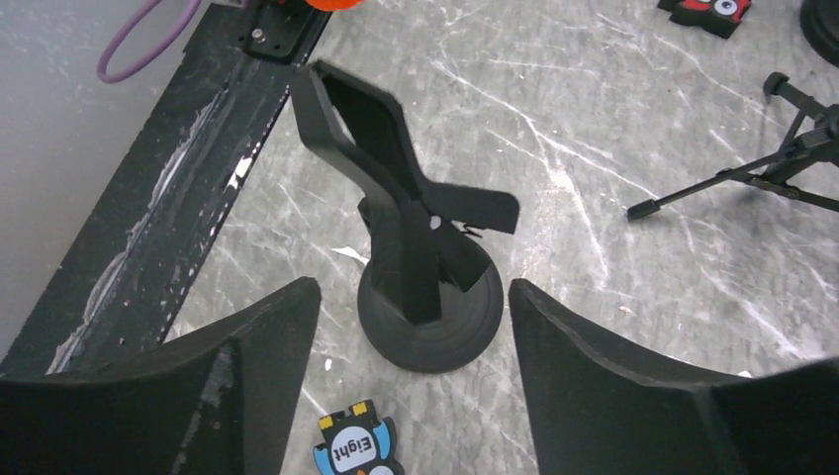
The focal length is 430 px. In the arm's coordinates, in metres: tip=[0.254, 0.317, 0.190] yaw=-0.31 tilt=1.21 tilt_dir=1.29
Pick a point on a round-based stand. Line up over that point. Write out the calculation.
Round-based stand: at (435, 346)
Spot straight below the gripper: (438, 339)
Error right in the picture ≈ -0.003 m
Error up in the picture ≈ -0.005 m
Picture right, in the arm's axes = (cos(yaw), sin(yaw)) = (cos(-0.31), sin(-0.31)) = (0.952, -0.305)
Picture up, in the arm's axes = (-sin(yaw), cos(yaw)) = (0.305, 0.952)
Move = error right × picture right + error up × picture up = -0.003 × (0.952, -0.305) + (-0.005) × (0.305, 0.952) = (-0.004, -0.004) m
Goal = tip + move = (0.254, 0.317) + (-0.004, -0.004) = (0.250, 0.313) m
Length of the move = √((-0.004)² + (-0.004)²) = 0.006 m
Lined up before moving (within 0.02 m)? 0.006 < 0.02, so yes
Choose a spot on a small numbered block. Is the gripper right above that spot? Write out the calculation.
Small numbered block: at (356, 450)
Spot straight below the gripper: (438, 339)
Error right in the picture ≈ -0.056 m
Error up in the picture ≈ -0.072 m
Picture right, in the arm's axes = (cos(yaw), sin(yaw)) = (cos(-0.31), sin(-0.31)) = (0.952, -0.305)
Picture up, in the arm's axes = (-sin(yaw), cos(yaw)) = (0.305, 0.952)
Move = error right × picture right + error up × picture up = -0.056 × (0.952, -0.305) + (-0.072) × (0.305, 0.952) = (-0.075, -0.051) m
Goal = tip + move = (0.254, 0.317) + (-0.075, -0.051) = (0.179, 0.266) m
Length of the move = √((-0.075)² + (-0.051)²) = 0.091 m
Lined up (within 0.02 m)? 0.091 ≥ 0.02, so no
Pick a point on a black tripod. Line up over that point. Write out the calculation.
Black tripod: at (811, 147)
Spot straight below the gripper: (438, 339)
Error right in the picture ≈ 0.232 m
Error up in the picture ≈ 0.104 m
Picture right, in the arm's axes = (cos(yaw), sin(yaw)) = (cos(-0.31), sin(-0.31)) = (0.952, -0.305)
Picture up, in the arm's axes = (-sin(yaw), cos(yaw)) = (0.305, 0.952)
Move = error right × picture right + error up × picture up = 0.232 × (0.952, -0.305) + 0.104 × (0.305, 0.952) = (0.253, 0.028) m
Goal = tip + move = (0.254, 0.317) + (0.253, 0.028) = (0.507, 0.345) m
Length of the move = √(0.253² + 0.028²) = 0.255 m
Lined up before moving (within 0.02 m)? 0.255 ≥ 0.02, so no
